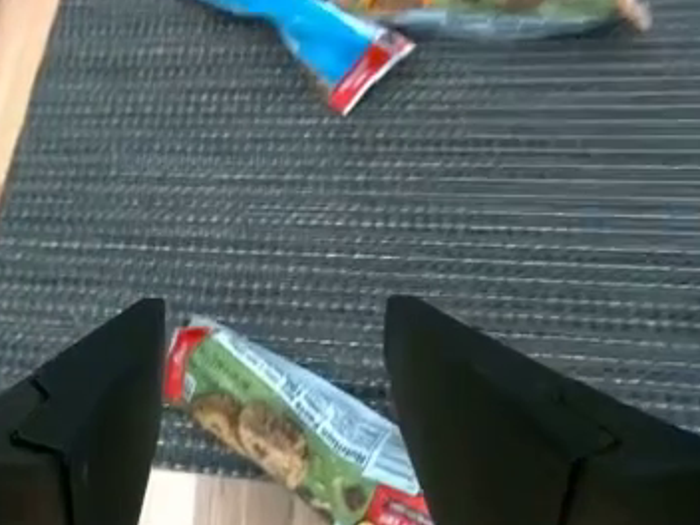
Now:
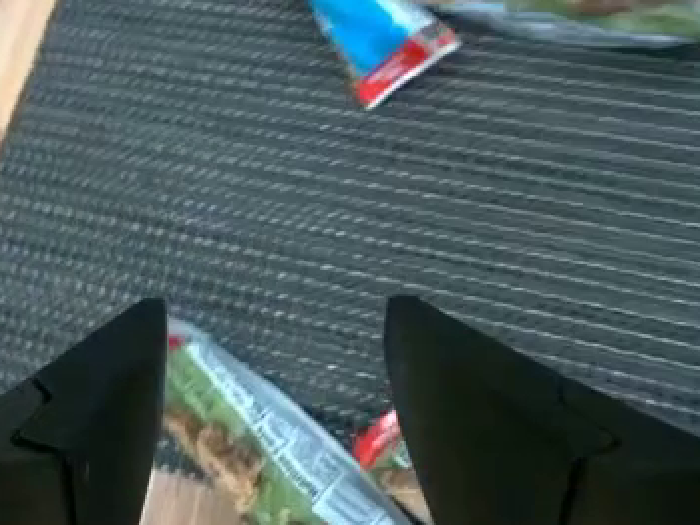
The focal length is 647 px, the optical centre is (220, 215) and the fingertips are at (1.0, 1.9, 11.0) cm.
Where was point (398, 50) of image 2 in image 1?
[363, 57]
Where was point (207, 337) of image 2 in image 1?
[231, 330]
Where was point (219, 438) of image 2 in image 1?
[260, 418]
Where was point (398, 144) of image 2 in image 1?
[376, 140]
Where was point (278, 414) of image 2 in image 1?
[311, 391]
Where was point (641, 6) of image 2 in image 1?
out of view
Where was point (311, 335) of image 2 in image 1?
[328, 317]
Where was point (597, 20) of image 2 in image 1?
[526, 11]
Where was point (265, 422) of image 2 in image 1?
[301, 399]
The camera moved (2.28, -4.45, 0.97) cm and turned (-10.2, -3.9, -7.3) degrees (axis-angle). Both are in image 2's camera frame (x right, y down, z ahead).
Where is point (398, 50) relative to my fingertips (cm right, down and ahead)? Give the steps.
Match in image 1: (363, 57)
Lens distortion: small
Corrected for the turn = (363, 57) rotated by (10.2, 3.9, 7.3) degrees = (449, -52)
Parallax in y = -52 - 50 = -102 px
Pixels from centre = -52 - 215 = -267 px
Depth = (focal length * move down - pixels from centre * move ahead) / parallax = (647 * (-4.45) - (-267) * 0.97) / (-102) = (-2879.15 - (-258.99)) / (-102) = -2620.16 / (-102) = 25.7 cm
Right of the camera = (x - centre x) * depth / focal length = (398 - 220) * 25.7 / 647 = 7.1 cm
Down from the camera = (y - centre y) * depth / focal length = (50 - 215) * 25.7 / 647 = -6.6 cm
Offset = (right, down, depth) - fingertips = (7.1, -6.6, 25.7) - (1.0, 1.9, 11.0) = (6.1, -8.5, 14.7) cm
Between the fingers? no
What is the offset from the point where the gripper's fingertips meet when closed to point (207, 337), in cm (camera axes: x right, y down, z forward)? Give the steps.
Match in image 1: (231, 330)
Lens distortion: small
Corrected for the turn = (231, 330) rotated by (10.2, 3.9, 7.3) degrees = (267, 217)
Parallax in y = 217 - 337 = -120 px
Pixels from centre = 217 - 215 = 2 px
Depth = (focal length * move down - pixels from centre * move ahead) / parallax = (647 * (-4.45) - 2 * 0.97) / (-120) = (-2879.15 - 1.94) / (-120) = -2881.09 / (-120) = 24.0 cm
Right of the camera = (x - centre x) * depth / focal length = (207 - 220) * 24.0 / 647 = -0.5 cm
Down from the camera = (y - centre y) * depth / focal length = (337 - 215) * 24.0 / 647 = 4.5 cm
Offset = (right, down, depth) - fingertips = (-0.5, 4.5, 24.0) - (1.0, 1.9, 11.0) = (-1.5, 2.6, 13.0) cm
Between the fingers? no
